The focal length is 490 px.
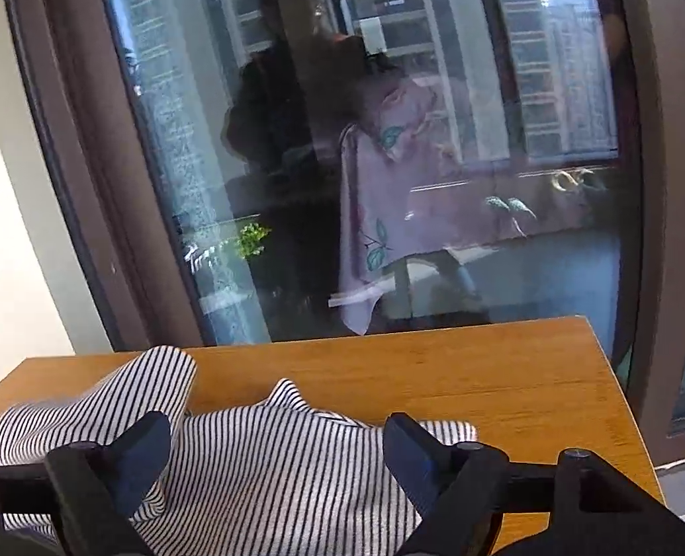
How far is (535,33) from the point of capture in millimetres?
555

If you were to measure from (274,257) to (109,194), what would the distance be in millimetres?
258

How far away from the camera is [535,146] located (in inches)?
24.32

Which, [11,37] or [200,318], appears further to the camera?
[200,318]

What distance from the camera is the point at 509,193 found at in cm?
65.0

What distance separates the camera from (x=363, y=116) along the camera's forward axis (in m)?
0.630

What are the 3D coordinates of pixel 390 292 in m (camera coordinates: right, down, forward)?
(0.071, 0.021, 0.729)

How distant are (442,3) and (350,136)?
8.75 inches

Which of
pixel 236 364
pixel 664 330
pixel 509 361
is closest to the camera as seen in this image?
pixel 509 361

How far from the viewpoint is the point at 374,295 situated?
734 mm

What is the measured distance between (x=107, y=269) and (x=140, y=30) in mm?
351

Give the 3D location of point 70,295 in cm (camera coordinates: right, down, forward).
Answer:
(-37.5, 2.1, 60.9)

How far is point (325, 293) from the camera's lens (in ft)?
2.426

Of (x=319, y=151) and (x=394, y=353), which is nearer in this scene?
(x=394, y=353)

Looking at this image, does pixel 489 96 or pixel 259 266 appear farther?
pixel 259 266

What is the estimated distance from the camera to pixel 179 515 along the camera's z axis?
0.227 m

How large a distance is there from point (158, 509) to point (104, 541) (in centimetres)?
20.3

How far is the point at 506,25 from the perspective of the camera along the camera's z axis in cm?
55.7

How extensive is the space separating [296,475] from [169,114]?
563 mm

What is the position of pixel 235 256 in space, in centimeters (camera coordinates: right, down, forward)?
(-15.8, -3.2, 72.1)

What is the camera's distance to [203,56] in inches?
23.88

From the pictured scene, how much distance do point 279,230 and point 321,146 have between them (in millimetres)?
137

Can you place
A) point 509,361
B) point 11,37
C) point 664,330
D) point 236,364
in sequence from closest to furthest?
point 509,361 < point 236,364 < point 11,37 < point 664,330
